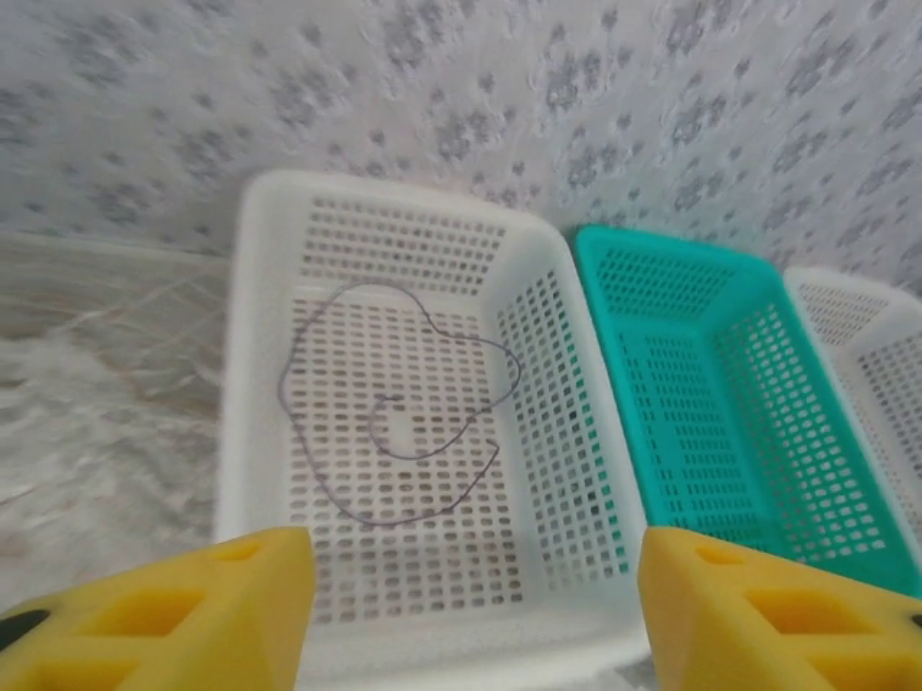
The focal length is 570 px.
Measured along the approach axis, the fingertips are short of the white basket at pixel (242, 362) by 8.7 inches.
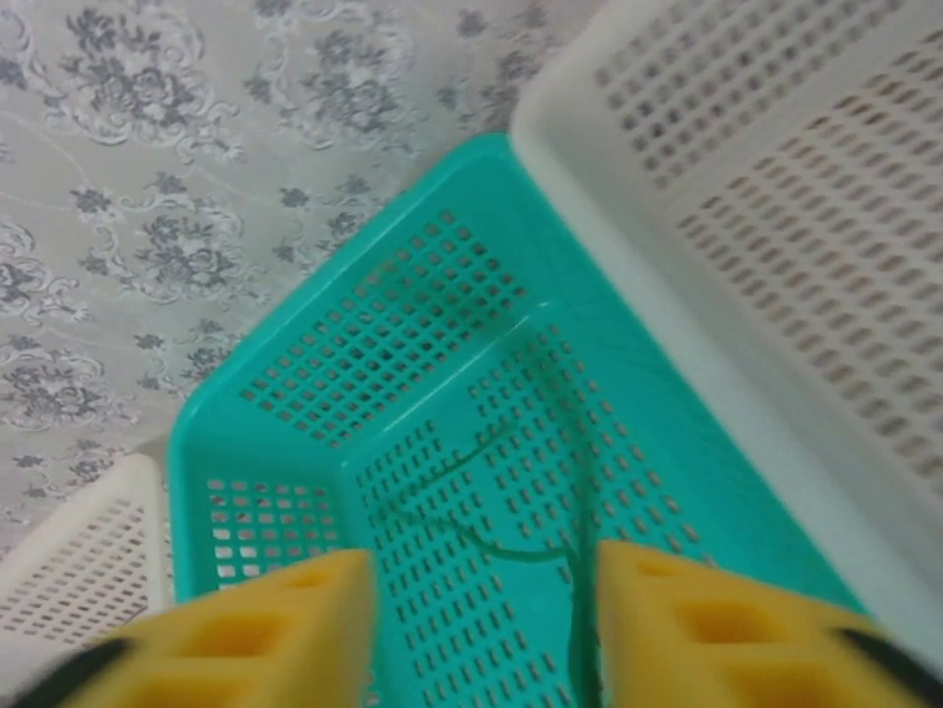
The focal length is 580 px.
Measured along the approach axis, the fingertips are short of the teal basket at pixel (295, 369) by 9.1 inches.
